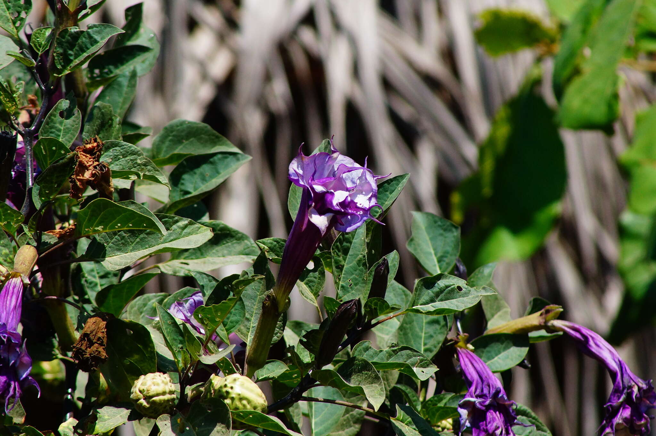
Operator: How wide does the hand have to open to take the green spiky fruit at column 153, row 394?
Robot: 1.4 inches
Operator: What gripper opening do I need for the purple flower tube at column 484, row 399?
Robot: 1.6 inches
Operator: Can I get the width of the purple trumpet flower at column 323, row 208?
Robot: 2.5 inches
